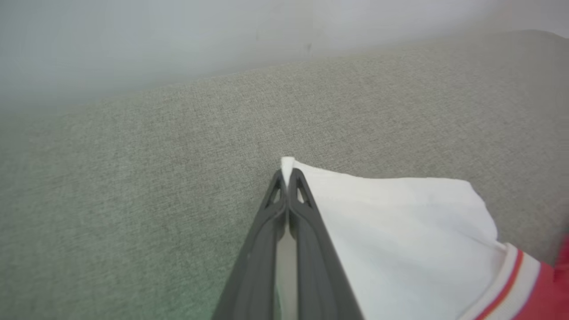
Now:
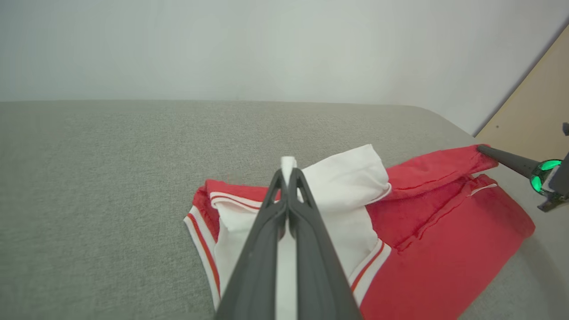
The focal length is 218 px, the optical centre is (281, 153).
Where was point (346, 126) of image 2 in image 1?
[506, 130]
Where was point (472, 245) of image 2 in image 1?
out of view
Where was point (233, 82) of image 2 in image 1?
[252, 12]
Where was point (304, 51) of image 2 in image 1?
out of view
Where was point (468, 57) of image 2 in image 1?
out of view
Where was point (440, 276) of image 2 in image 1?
out of view
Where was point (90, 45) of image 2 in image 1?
out of view
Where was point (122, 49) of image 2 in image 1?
out of view
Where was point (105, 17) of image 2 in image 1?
out of view
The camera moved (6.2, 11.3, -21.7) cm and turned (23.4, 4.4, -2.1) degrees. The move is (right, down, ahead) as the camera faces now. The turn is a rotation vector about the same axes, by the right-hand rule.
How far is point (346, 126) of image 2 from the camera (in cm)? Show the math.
In image 1: (506, 130)
Lens distortion: too large to triangulate
Depth by eye: about 40.2 cm
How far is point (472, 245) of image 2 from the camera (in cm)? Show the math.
In image 1: out of view, so can't triangulate
Depth by eye: about 23.1 cm
